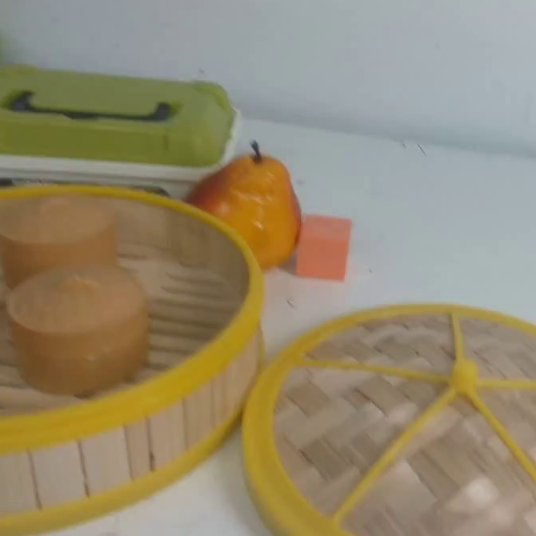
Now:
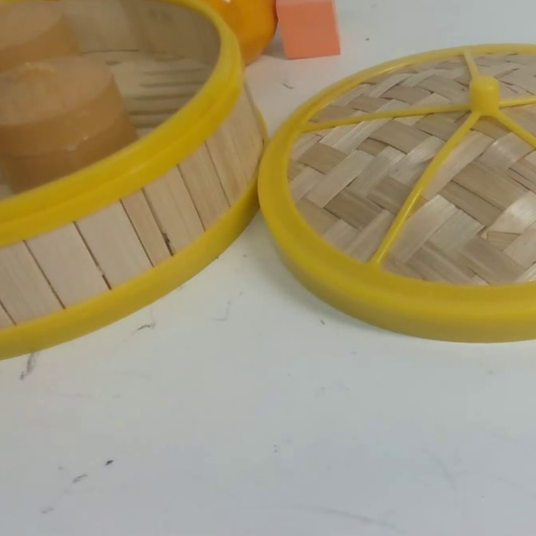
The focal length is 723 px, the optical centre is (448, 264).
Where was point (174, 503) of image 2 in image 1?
out of view
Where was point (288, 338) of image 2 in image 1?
out of view
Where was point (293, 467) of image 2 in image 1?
out of view
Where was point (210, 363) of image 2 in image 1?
out of view
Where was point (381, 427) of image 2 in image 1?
out of view
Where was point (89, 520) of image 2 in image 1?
out of view
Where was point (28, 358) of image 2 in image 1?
out of view
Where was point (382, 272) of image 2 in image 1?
[339, 530]
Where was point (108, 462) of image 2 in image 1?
out of view
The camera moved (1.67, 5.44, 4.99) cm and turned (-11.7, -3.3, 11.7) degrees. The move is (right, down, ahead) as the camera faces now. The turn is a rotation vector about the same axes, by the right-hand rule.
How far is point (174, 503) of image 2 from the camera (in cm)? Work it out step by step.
Same point in image 1: out of view, so can't triangulate
Depth by eye: about 25.3 cm
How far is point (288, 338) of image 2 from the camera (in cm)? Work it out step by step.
Same point in image 1: out of view, so can't triangulate
Depth by eye: about 30.4 cm
